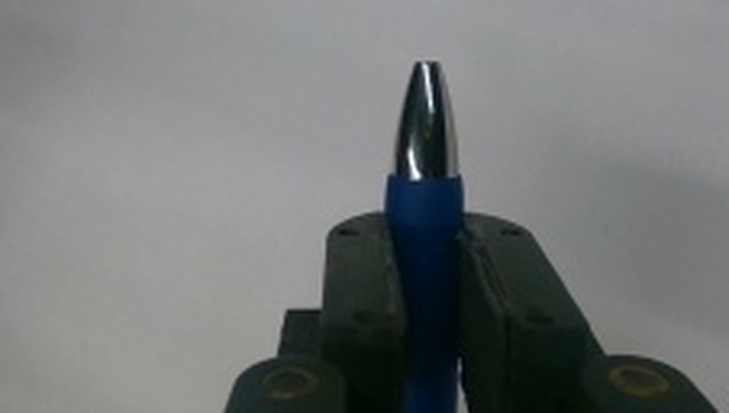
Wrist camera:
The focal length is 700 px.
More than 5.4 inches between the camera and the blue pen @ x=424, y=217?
No

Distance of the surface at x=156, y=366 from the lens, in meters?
0.184 meters

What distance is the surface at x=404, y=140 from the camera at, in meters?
0.098 meters

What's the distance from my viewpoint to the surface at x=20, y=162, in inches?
8.3 inches

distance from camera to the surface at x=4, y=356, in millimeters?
206 millimeters

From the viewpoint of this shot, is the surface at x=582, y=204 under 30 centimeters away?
Yes

